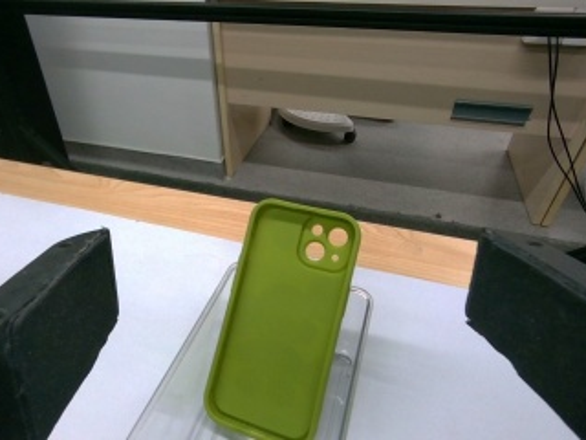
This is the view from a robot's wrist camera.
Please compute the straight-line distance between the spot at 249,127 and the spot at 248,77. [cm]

Going straight from the spot at 249,127 to the spot at 248,77 covers 40.2 cm.

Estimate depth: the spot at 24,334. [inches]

The range from the camera to the spot at 24,334 is 2.3 in.

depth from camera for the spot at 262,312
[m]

Seen from the camera, the spot at 262,312 lies at a depth of 0.271 m.

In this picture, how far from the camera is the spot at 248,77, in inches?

The camera is separated from the spot at 248,77 by 55.9 in.

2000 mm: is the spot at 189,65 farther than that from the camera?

No

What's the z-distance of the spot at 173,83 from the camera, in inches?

The depth of the spot at 173,83 is 57.9 in.

